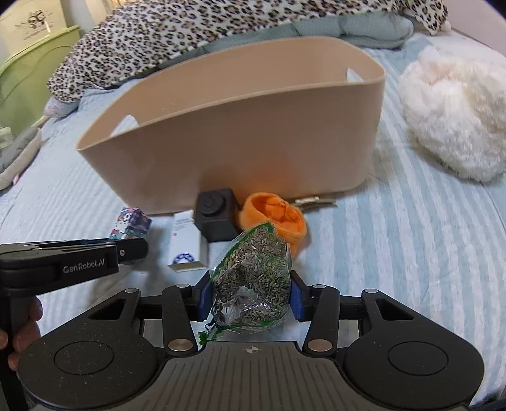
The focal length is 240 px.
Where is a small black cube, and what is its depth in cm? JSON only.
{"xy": [215, 216], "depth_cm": 19.3}
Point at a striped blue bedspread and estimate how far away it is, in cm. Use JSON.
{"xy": [419, 234], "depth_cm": 17.7}
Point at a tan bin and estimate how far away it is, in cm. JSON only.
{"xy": [268, 116], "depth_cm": 14.5}
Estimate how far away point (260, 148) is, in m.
0.169
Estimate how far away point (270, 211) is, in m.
0.203
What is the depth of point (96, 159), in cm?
17.8
